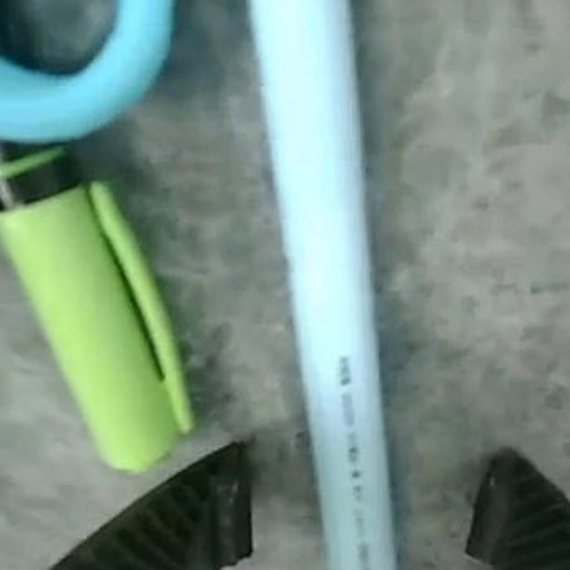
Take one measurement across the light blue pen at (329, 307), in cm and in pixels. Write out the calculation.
Actual span ≈ 1.1 cm
Opposite edges: (293, 311), (372, 303)
Apparent span = √((372 − 293)² + (311 − 303)²) = 79 px
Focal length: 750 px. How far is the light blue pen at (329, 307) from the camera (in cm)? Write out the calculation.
Depth = focal length × actual span / apparent span = 750 × 1.1 / 79 = 10.4 cm
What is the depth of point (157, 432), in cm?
10.9
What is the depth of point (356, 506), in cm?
11.5
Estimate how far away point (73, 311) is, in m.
0.100
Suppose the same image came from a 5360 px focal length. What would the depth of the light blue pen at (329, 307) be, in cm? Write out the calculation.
Depth = focal length × actual span / apparent span = 5360 × 1.1 / 79 = 74.6 cm
